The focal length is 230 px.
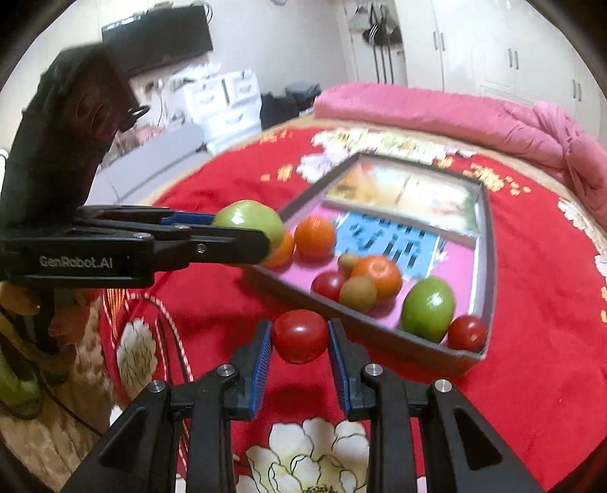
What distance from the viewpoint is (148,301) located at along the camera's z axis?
23.5 centimetres

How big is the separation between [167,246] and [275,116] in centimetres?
170.9

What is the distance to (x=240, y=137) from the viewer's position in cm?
134.2

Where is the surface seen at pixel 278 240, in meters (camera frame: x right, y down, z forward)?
(-0.015, -0.016, 0.148)

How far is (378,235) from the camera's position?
242 millimetres

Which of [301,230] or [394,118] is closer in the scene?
[301,230]

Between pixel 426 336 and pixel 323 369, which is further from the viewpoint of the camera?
pixel 323 369

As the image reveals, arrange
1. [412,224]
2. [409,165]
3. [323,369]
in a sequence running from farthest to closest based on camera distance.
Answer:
[409,165] > [412,224] > [323,369]

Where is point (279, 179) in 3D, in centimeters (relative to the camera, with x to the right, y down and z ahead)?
(-3.5, -13.9, 35.9)

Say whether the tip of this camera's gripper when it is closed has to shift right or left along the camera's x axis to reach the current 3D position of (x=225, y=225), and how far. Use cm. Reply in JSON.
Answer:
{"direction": "left", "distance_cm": 4.6}

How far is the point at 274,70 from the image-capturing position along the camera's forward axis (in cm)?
164.2

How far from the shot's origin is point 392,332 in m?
0.134

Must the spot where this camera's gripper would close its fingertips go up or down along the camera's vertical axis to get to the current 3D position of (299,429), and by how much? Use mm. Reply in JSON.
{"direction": "down", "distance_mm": 75}

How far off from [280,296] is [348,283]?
0.227 ft

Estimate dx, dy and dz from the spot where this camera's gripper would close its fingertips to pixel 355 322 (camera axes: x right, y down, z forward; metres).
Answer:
(0.036, 0.002, 0.022)

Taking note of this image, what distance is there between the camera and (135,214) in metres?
0.123

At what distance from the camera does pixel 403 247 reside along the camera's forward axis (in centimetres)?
22.4

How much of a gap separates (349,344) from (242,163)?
461 millimetres

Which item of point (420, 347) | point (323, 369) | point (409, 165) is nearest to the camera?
point (420, 347)

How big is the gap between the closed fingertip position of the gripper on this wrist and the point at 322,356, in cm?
5.0

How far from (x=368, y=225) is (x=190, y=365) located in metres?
0.234

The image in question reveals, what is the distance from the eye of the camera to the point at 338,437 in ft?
0.401

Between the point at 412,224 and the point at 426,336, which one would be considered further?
the point at 412,224

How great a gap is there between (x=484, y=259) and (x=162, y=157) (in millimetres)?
1330

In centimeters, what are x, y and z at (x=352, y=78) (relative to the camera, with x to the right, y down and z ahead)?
(73.0, -268.0, 248.4)

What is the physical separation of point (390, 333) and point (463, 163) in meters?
0.409

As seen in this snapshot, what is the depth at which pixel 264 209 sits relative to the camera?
145 mm
